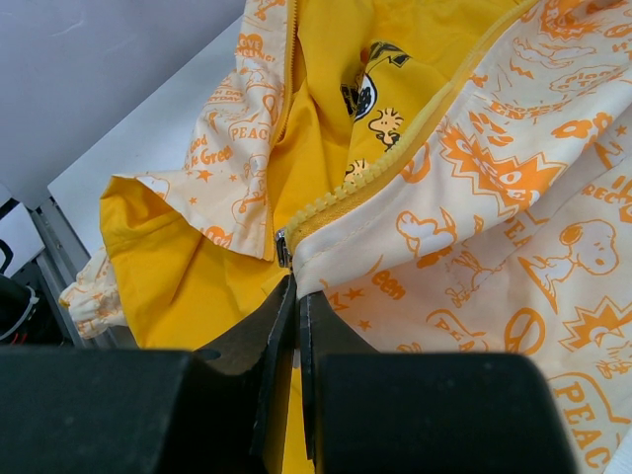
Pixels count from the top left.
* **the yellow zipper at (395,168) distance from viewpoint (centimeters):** 15.4
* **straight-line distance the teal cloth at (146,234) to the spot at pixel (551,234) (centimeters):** can't see any teal cloth
